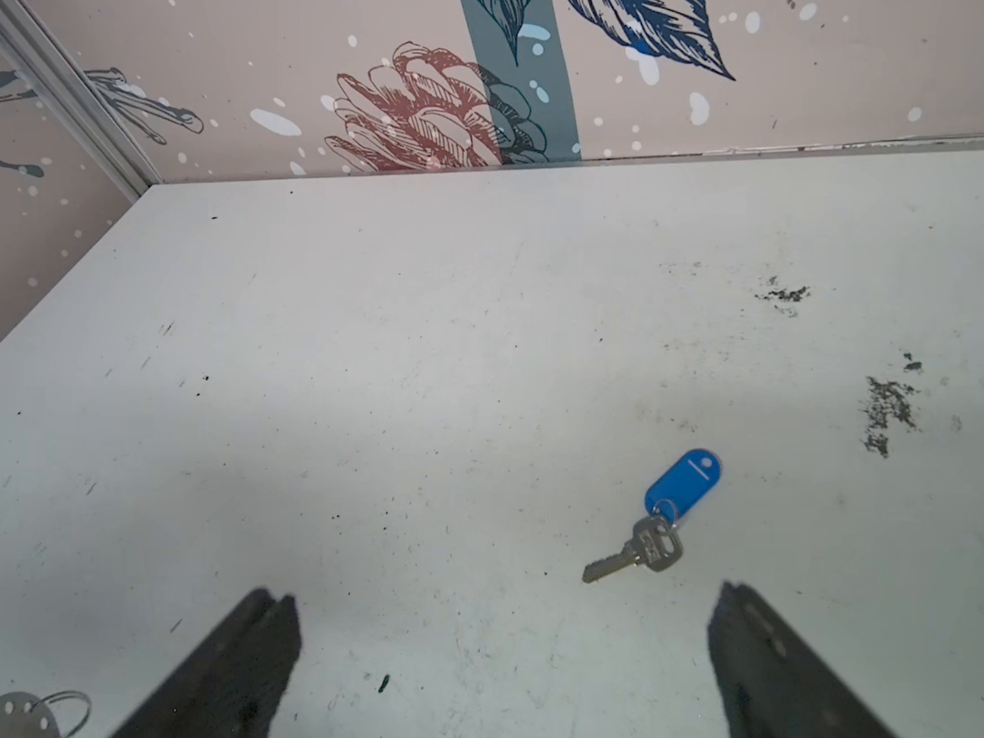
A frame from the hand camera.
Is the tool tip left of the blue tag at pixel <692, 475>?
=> yes
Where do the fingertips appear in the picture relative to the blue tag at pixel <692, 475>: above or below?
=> In the picture, the fingertips are below the blue tag at pixel <692, 475>.
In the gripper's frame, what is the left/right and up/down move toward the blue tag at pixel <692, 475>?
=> The gripper should go 0.11m right and 0.14m down.
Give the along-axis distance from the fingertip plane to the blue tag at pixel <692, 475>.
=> 0.18m along the approach axis.
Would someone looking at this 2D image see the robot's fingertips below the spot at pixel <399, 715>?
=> No.
